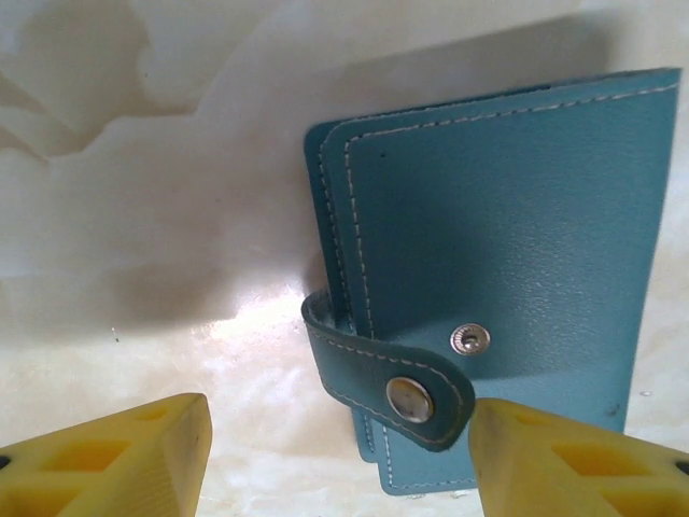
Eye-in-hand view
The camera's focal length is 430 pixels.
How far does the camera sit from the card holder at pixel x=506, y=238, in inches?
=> approximately 3.5 in
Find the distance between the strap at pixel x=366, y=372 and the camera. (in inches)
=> approximately 3.4 in
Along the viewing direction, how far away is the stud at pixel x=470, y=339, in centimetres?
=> approximately 9.9 cm
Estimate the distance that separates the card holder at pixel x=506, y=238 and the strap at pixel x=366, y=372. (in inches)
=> approximately 1.6 in
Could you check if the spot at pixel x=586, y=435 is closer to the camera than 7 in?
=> yes
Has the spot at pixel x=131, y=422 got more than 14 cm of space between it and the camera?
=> no
